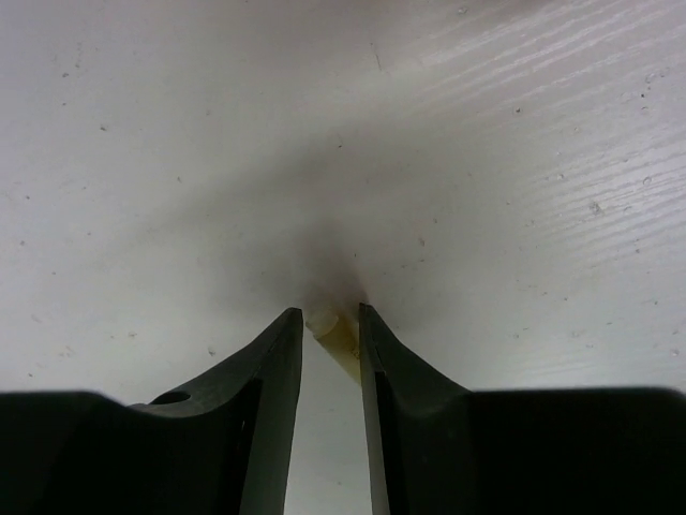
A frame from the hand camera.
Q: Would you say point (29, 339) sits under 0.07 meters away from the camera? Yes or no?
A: no
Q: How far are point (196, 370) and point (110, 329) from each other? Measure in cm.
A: ~3.9 centimeters
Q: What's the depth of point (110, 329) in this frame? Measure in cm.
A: ~17.3 centimeters
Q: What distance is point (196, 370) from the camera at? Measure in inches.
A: ~7.0 inches
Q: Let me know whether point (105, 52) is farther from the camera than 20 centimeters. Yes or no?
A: no
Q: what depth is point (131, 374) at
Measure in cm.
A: ~18.4 centimeters
